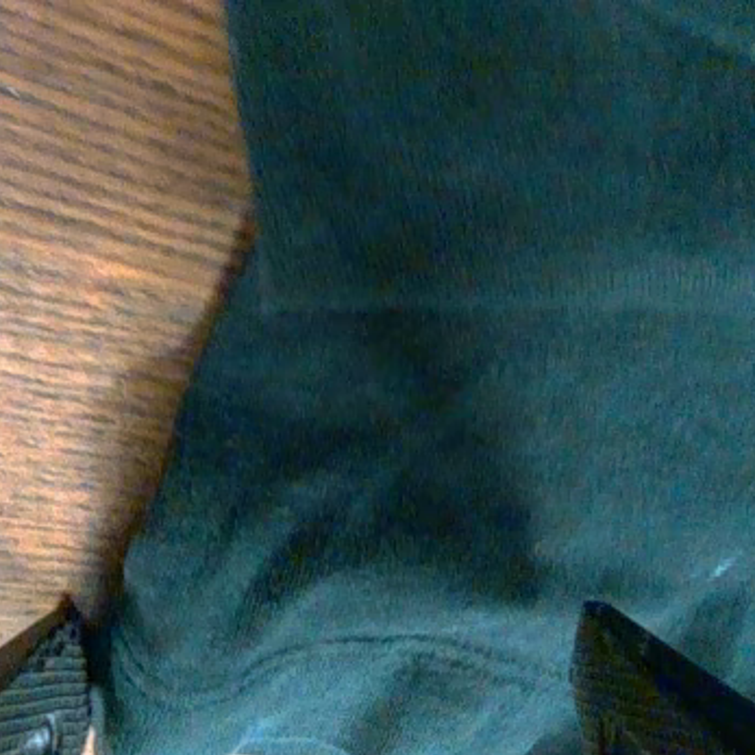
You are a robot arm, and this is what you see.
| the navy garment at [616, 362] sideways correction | 1.5 in right |
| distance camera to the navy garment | 3.6 in |
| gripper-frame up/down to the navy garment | 1.4 in up |
